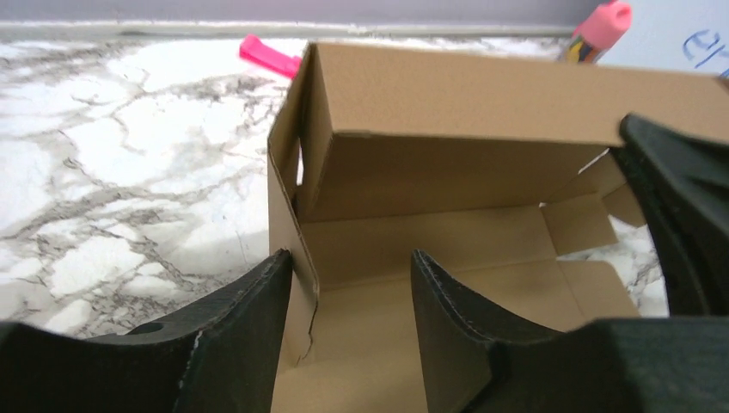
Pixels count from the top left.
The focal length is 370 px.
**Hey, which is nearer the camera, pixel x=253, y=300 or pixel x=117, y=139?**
pixel x=253, y=300

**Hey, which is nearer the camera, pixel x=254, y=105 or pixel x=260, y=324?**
pixel x=260, y=324

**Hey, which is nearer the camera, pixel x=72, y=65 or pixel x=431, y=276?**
pixel x=431, y=276

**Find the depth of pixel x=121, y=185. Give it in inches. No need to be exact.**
12

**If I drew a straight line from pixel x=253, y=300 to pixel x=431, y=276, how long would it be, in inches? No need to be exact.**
2

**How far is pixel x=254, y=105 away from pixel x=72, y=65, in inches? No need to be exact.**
7

